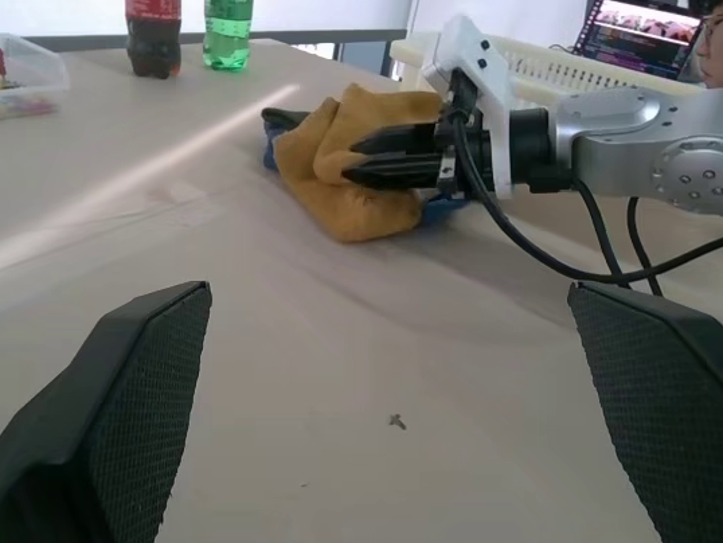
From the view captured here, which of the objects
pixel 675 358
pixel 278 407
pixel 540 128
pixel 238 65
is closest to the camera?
pixel 675 358

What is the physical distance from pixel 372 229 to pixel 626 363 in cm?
26.5

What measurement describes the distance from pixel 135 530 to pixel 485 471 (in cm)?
16.9

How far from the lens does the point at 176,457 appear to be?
0.083 metres

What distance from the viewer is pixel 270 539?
171mm

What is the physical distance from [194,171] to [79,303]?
0.177 metres

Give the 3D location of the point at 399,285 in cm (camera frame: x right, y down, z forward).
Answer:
(2.2, 0.9, 31.5)

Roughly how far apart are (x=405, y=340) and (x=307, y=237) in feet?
0.360

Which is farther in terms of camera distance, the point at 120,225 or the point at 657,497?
the point at 120,225

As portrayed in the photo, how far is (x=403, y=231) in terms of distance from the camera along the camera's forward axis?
376 mm

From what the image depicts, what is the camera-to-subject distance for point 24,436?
0.057m

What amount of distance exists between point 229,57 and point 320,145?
13.87 inches

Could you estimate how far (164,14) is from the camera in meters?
0.550

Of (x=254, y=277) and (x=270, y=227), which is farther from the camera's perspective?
(x=270, y=227)

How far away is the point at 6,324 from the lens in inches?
9.04

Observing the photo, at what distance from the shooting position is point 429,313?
11.63 inches

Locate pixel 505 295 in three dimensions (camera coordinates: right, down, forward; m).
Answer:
(0.087, 0.015, 0.327)

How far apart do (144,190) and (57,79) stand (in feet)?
0.636

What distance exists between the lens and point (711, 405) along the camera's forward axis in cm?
6.8

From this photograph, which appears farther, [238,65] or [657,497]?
[238,65]

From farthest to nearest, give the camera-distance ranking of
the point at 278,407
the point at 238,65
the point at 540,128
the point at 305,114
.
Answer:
the point at 238,65 > the point at 305,114 > the point at 540,128 > the point at 278,407

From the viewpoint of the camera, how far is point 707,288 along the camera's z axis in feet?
1.284

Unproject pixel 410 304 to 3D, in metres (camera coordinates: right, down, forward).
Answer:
(0.027, 0.019, 0.300)
